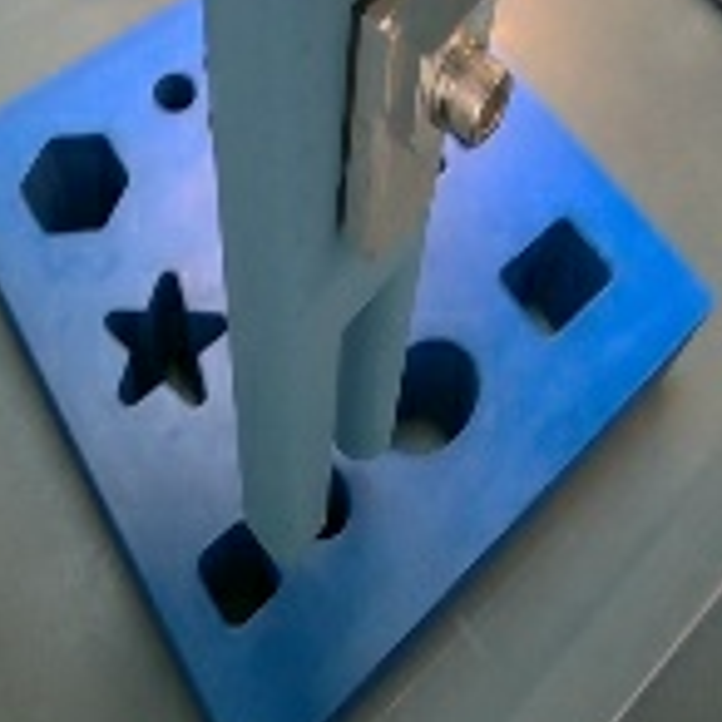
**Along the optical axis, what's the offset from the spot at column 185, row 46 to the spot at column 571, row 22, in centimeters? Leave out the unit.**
11.3

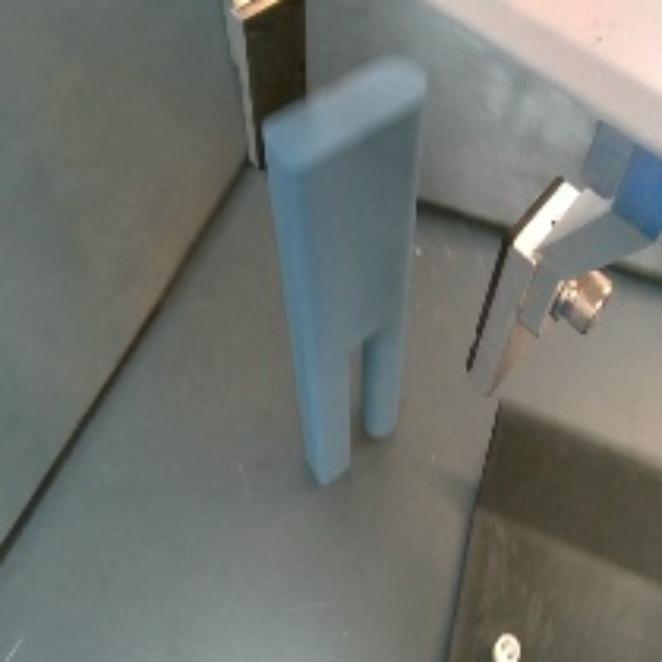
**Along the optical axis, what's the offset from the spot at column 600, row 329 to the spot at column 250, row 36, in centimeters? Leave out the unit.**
-17.8

